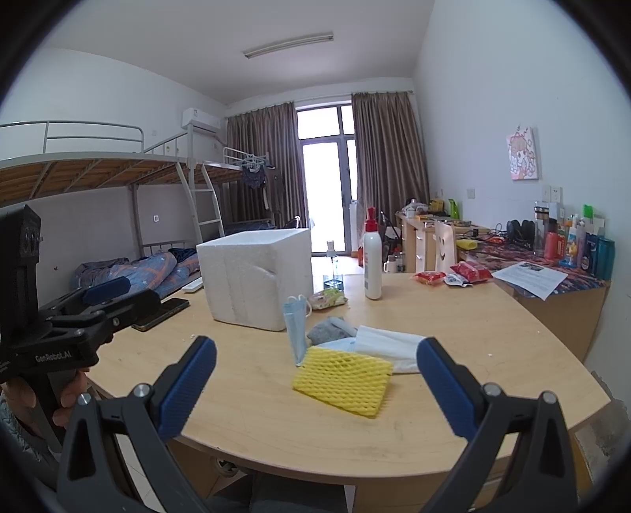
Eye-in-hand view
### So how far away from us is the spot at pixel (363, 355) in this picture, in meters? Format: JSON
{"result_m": 0.279}

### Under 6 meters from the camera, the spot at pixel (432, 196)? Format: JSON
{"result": true}

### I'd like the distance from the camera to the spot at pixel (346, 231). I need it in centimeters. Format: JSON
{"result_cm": 401.0}

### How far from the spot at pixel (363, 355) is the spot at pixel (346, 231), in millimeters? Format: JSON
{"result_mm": 3828}

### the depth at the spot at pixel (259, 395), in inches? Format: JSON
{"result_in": 10.6}

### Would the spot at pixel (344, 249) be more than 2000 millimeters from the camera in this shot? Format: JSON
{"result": true}

